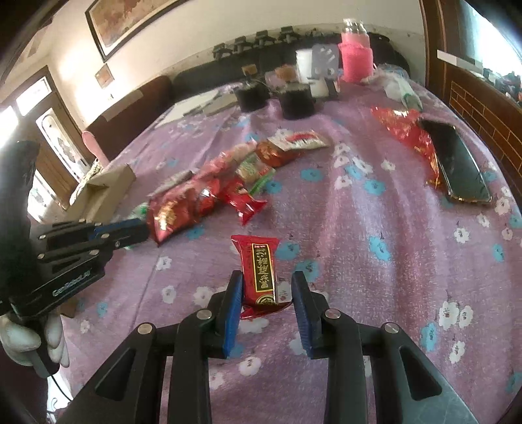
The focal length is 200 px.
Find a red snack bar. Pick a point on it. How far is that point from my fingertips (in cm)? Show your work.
Where the fingertips would meet: pixel (267, 279), depth ~ 12.9 cm
Red snack bar: pixel (256, 250), depth ~ 12.5 cm
Forward = object depth - fingertip depth = 12.5 - 12.9 = -0.4 cm
Right of the fingertips ~ -0.7 cm
Down from the fingertips ~ -2.0 cm
Total distance = sqrt(forward**2 + right**2 + down**2) = sqrt((-0.4)**2 + (-0.7)**2 + (-2.0)**2) = 2.2 cm
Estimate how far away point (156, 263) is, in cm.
19.3
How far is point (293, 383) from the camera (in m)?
0.101
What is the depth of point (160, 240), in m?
0.201
